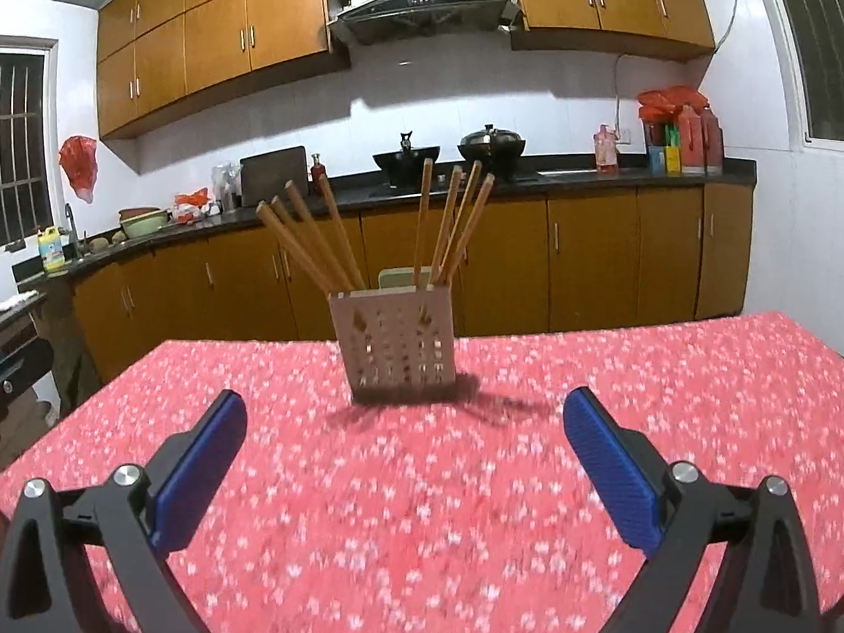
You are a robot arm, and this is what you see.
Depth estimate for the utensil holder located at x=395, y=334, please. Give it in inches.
About 16.4 in.

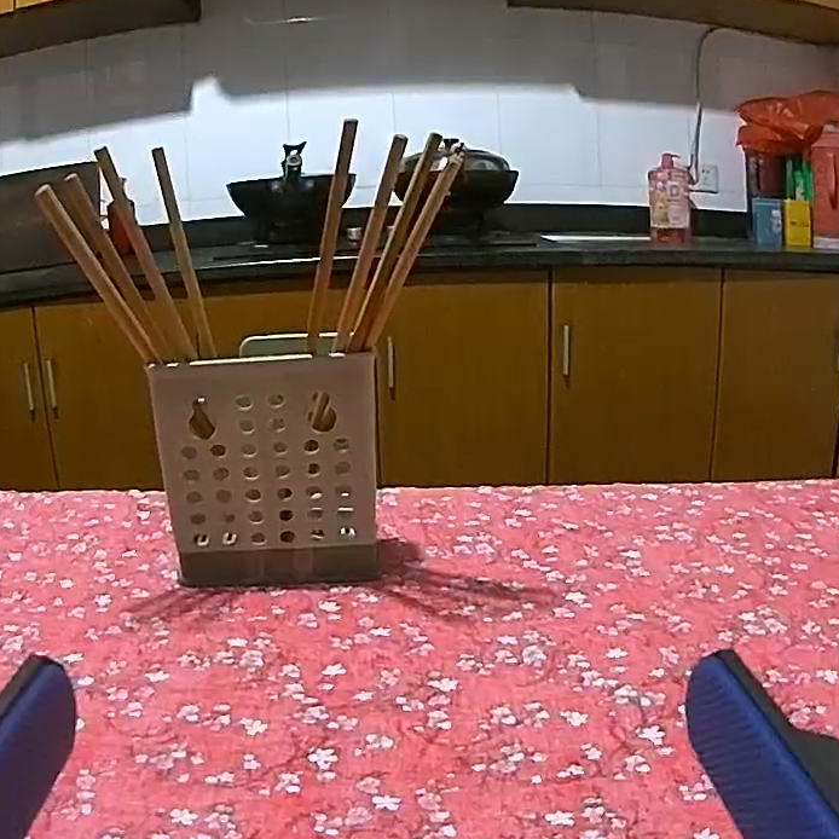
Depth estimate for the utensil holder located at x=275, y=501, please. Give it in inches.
About 17.5 in.

